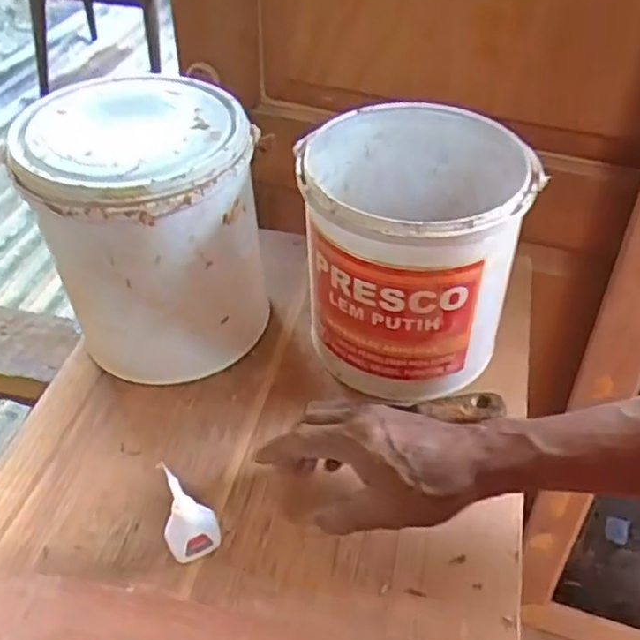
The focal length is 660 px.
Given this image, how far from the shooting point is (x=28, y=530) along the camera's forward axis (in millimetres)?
501

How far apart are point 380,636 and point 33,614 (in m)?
0.216

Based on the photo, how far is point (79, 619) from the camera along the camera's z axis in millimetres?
419

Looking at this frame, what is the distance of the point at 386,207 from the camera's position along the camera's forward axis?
2.075 feet

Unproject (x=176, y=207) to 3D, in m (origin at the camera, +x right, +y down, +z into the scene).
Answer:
(-0.102, -0.081, 0.476)

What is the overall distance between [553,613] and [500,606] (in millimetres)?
915

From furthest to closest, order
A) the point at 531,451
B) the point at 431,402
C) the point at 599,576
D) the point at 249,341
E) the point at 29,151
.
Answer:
the point at 599,576, the point at 249,341, the point at 431,402, the point at 29,151, the point at 531,451

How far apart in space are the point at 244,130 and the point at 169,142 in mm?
64

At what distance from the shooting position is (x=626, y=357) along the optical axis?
2.666ft

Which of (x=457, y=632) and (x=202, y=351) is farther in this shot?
(x=202, y=351)

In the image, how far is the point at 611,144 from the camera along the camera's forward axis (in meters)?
0.778

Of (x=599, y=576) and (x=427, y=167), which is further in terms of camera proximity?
(x=599, y=576)

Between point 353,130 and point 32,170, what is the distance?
255mm

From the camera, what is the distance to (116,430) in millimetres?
561

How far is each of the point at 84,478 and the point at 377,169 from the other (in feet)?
1.181

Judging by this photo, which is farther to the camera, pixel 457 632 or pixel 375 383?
pixel 375 383

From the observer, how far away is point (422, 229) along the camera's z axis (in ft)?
1.442

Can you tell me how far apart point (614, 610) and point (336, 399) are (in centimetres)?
92.9

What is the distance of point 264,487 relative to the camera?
51.2 cm

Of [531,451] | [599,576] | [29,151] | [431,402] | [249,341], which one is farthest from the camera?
[599,576]

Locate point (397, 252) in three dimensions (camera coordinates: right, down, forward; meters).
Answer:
(0.055, -0.047, 0.456)

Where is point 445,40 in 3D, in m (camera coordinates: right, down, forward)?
(0.154, -0.343, 0.794)

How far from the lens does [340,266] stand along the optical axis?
0.496 m
